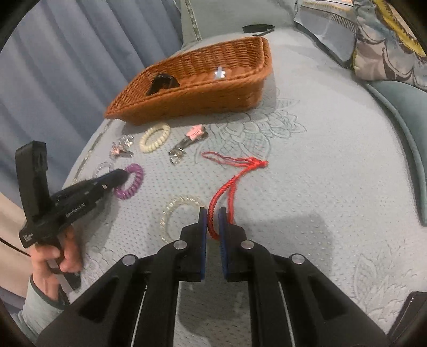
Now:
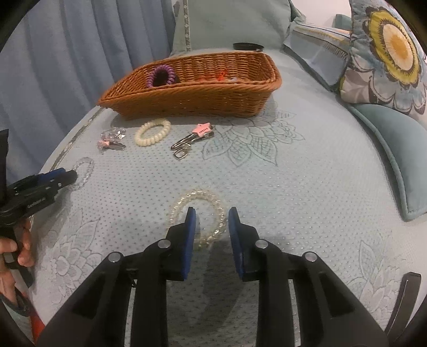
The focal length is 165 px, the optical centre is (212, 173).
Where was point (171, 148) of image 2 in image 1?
[169, 153]
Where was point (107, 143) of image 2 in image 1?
[117, 151]
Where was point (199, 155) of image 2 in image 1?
[191, 159]
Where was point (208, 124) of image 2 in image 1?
[200, 126]
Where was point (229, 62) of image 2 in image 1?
[227, 52]
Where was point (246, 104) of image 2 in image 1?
[237, 99]
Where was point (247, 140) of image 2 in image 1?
[240, 139]
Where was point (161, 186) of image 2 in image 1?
[158, 192]
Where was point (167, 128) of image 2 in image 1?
[166, 132]
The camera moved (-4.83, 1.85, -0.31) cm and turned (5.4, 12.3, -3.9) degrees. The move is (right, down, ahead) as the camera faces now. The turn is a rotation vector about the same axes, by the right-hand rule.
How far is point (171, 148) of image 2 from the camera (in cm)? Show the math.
Same point in image 1: (169, 153)
Lens distortion: small
Corrected for the turn = (169, 153) rotated by (-5.4, -12.3, 3.9) degrees = (130, 163)
Parallax in x = 130 - 171 = -41 px
Pixels from centre = 130 - 212 = -82 px
Depth = (focal length * move right - pixels from centre * move ahead) / parallax = (165 * (-4.83) - (-82) * (-0.31)) / (-41) = (-796.95 - 25.42) / (-41) = -822.37 / (-41) = 20.1 cm
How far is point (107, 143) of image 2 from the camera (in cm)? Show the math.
Same point in image 1: (117, 151)
Lens distortion: too large to triangulate
Estimated depth: about 21.4 cm
